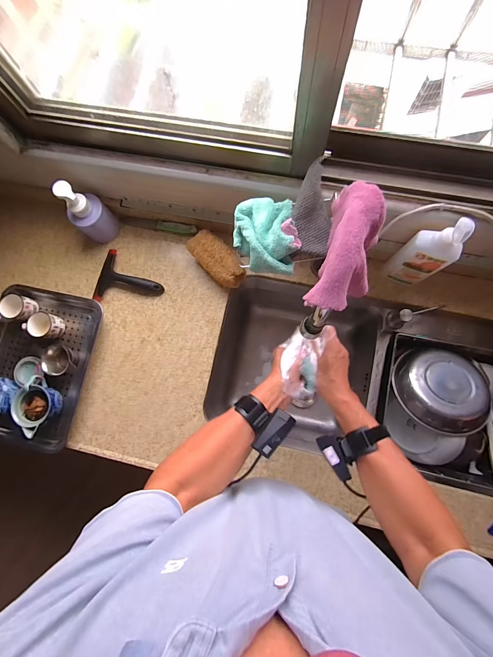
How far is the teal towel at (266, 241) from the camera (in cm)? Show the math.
Opposite edges: (266, 197), (266, 273)
Actual size ≈ 12.6 cm
Apparent size = 273 - 197 = 76 px
Focal length ≈ 300 px
Depth = focal length * actual size / apparent size = 300 * 12.6 / 76 = 49.7 cm
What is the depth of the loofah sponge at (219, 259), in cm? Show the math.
Opposite edges: (192, 237), (239, 284)
Actual size ≈ 15.5 cm
Apparent size = sqrt((239 - 192)^2 + (284 - 237)^2) = 66 px
Depth = focal length * actual size / apparent size = 300 * 15.5 / 66 = 70.5 cm
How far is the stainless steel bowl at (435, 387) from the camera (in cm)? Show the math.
Opposite edges: (392, 388), (489, 388)
Actual size ≈ 21.7 cm
Apparent size = 489 - 392 = 97 px
Depth = focal length * actual size / apparent size = 300 * 21.7 / 97 = 67.1 cm
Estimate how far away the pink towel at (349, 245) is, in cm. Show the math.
Opposite edges: (370, 183), (330, 310)
Actual size ≈ 17.0 cm
Apparent size = sqrt((370 - 330)^2 + (310 - 183)^2) = 133 px
Depth = focal length * actual size / apparent size = 300 * 17.0 / 133 = 38.3 cm
